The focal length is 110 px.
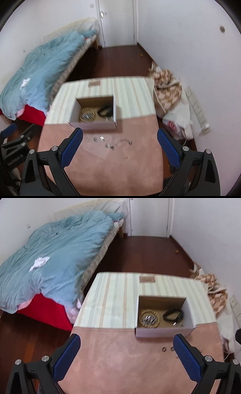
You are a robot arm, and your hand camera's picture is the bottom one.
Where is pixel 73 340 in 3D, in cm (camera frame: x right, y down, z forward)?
(-4.4, 4.0, 9.2)

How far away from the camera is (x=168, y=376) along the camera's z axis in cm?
24.5

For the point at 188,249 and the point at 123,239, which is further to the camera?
the point at 123,239

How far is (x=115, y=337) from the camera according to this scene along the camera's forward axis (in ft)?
1.157

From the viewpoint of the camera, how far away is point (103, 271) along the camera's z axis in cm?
139.2

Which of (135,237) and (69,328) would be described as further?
(135,237)

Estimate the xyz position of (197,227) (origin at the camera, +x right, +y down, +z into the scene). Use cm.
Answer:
(97.1, -91.7, 100.8)

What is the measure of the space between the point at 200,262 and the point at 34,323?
6.678 feet

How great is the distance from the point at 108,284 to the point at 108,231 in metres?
0.725

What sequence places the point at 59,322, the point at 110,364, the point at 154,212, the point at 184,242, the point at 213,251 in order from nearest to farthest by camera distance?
the point at 110,364 < the point at 59,322 < the point at 213,251 < the point at 184,242 < the point at 154,212

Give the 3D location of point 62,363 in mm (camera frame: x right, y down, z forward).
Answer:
(-45, 50, 67)

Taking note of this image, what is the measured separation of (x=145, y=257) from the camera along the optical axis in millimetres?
1564

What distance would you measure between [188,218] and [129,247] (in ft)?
3.699

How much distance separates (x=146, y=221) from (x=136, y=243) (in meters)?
0.610

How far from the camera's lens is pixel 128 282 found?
0.527 metres

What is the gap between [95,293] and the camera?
19.45 inches

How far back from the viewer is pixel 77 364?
29.1 cm

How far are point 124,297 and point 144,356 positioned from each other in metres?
0.248

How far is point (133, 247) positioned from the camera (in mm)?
1825

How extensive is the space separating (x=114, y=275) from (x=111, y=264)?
979mm

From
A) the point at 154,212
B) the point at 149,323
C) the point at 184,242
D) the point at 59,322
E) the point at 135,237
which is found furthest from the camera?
the point at 135,237

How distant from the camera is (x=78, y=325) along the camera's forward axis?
393 mm

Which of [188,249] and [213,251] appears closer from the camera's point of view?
[213,251]
